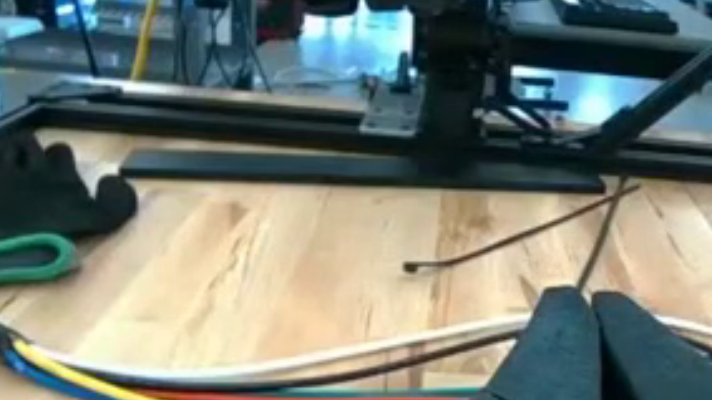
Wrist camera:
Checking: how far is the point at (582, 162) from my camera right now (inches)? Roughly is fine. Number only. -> 28
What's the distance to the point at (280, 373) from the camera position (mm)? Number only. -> 412
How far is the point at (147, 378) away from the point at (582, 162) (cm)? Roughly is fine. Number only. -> 46
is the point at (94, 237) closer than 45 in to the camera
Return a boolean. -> True
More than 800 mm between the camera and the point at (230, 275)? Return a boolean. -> False
